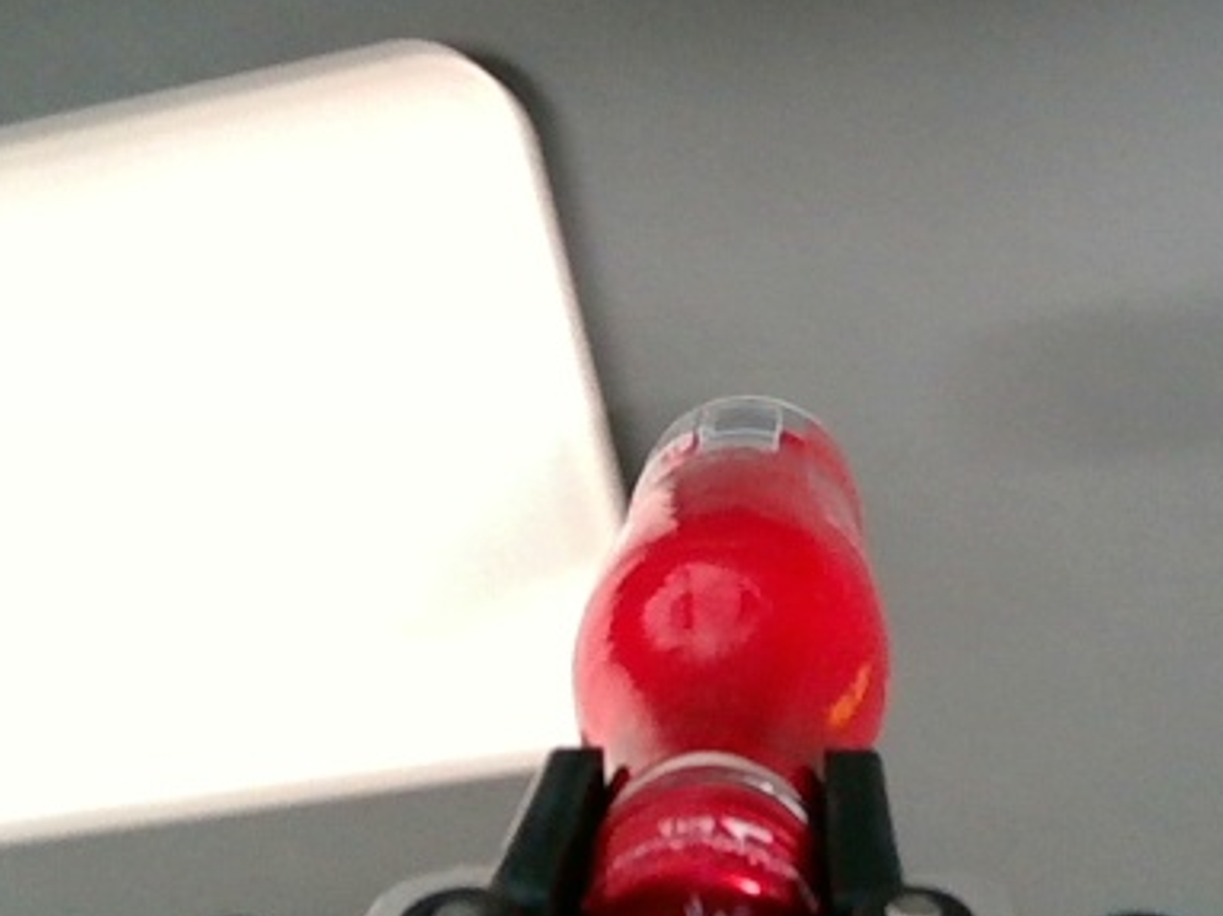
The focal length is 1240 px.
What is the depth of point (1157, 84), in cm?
40.2
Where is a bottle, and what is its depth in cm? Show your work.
Location: (736, 636)
Opposite edges: (585, 740), (870, 740)
Span in the image = 870 - 585 = 285 px
Actual span ≈ 3.9 cm
Distance = focal length × actual span / span in the image = 1240 × 3.9 / 285 = 17.0 cm
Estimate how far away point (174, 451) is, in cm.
45.4
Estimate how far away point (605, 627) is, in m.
0.173
